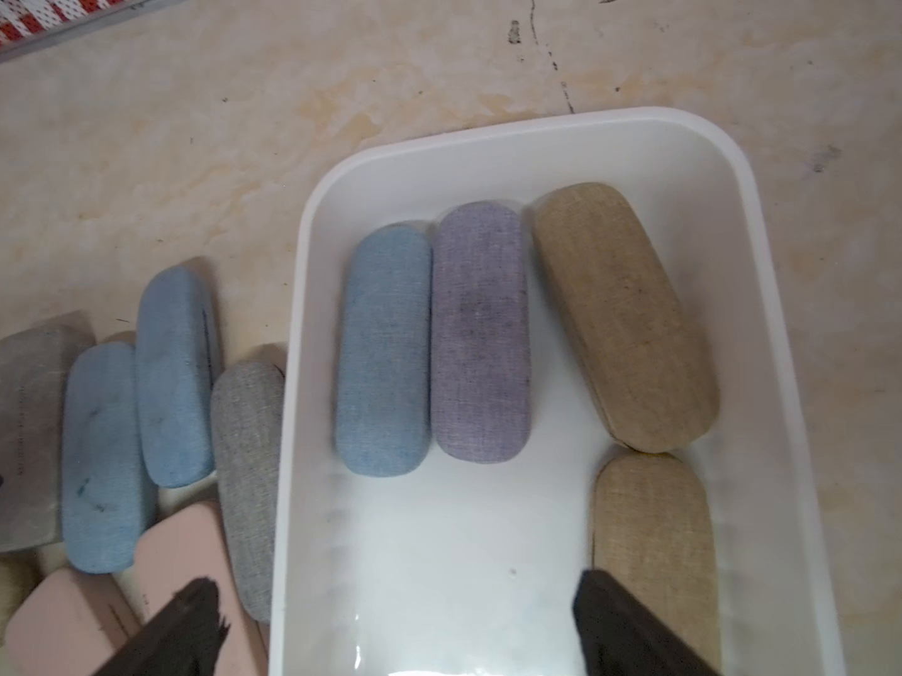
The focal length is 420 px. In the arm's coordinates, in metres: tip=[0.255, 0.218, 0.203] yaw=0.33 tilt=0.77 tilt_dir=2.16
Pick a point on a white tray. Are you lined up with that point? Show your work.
White tray: at (426, 656)
Going straight down, the gripper lands at: (468, 541)
Offset right in the image ≈ -0.028 m
Offset up in the image ≈ -0.064 m
Image right, in the arm's axes = (cos(yaw), sin(yaw)) = (cos(0.33), sin(0.33)) = (0.946, 0.324)
Image up, in the arm's axes = (-sin(yaw), cos(yaw)) = (-0.324, 0.946)
Move = offset right × image right + offset up × image up = -0.028 × (0.946, 0.324) + (-0.064) × (-0.324, 0.946) = (-0.006, -0.070) m
New position = tip + move = (0.255, 0.218) + (-0.006, -0.070) = (0.249, 0.148) m
Length of the move = √((-0.006)² + (-0.070)²) = 0.070 m
Lined up (within 0.02 m)? 0.070 ≥ 0.02, so no
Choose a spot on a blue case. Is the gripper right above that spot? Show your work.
Blue case: at (175, 326)
Going straight down, the gripper lands at: (468, 541)
Offset right in the image ≈ -0.215 m
Offset up in the image ≈ 0.144 m
Image right, in the arm's axes = (cos(yaw), sin(yaw)) = (cos(0.33), sin(0.33)) = (0.946, 0.324)
Image up, in the arm's axes = (-sin(yaw), cos(yaw)) = (-0.324, 0.946)
Move = offset right × image right + offset up × image up = -0.215 × (0.946, 0.324) + 0.144 × (-0.324, 0.946) = (-0.250, 0.067) m
New position = tip + move = (0.255, 0.218) + (-0.250, 0.067) = (0.005, 0.285) m
Length of the move = √((-0.250)² + 0.067²) = 0.259 m
Lined up (within 0.02 m)? 0.259 ≥ 0.02, so no
